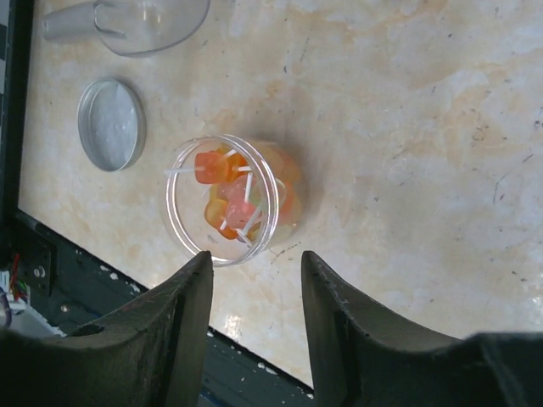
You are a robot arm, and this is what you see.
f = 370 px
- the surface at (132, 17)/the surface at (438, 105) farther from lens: the surface at (132, 17)
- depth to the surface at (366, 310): 8.6 centimetres
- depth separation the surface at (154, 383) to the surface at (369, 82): 16.6 centimetres
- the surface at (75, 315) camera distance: 41.8 centimetres
